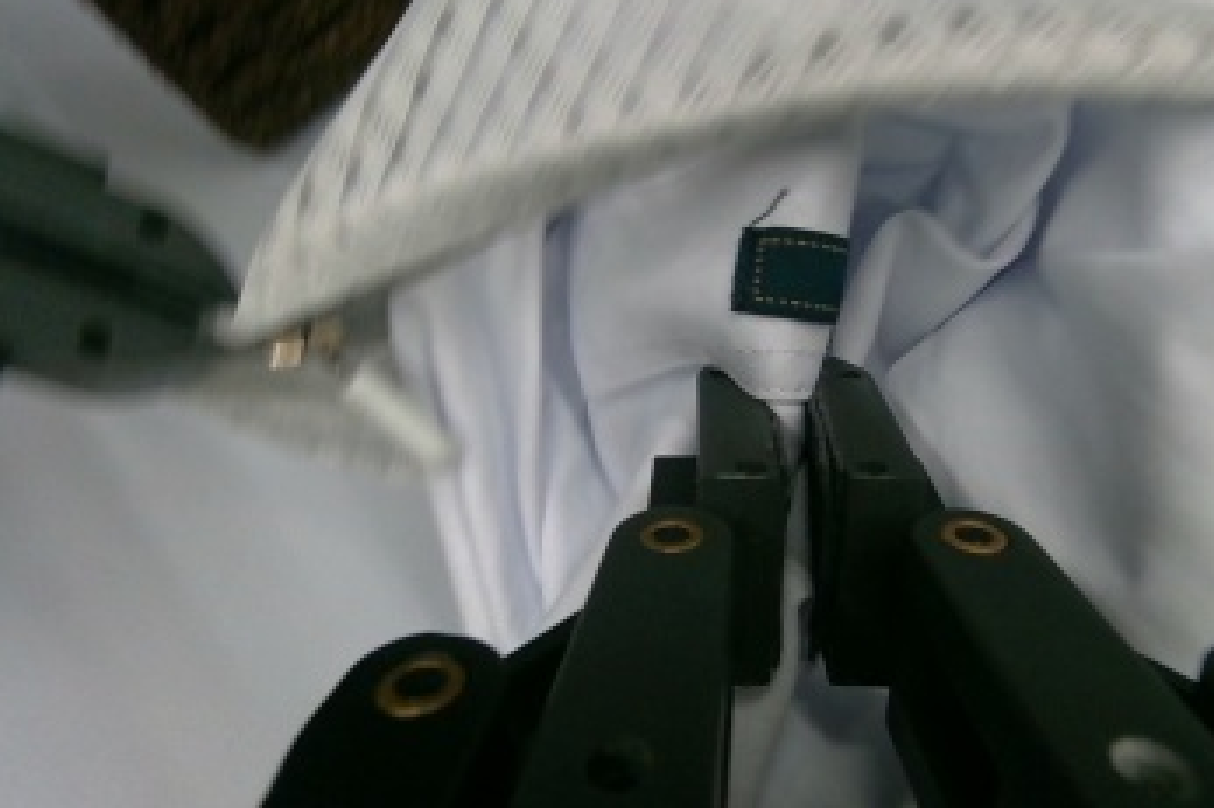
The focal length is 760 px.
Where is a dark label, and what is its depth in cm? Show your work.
Pixel: (795, 271)
Edges: (738, 266), (845, 282)
Apparent size = √((845 − 738)² + (282 − 266)²) = 108 px
Real size ≈ 1.3 cm
Depth = focal length × real size / apparent size = 760 × 1.3 / 108 = 9.1 cm
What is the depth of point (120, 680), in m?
0.16
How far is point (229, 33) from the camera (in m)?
0.17
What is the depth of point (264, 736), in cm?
15.7
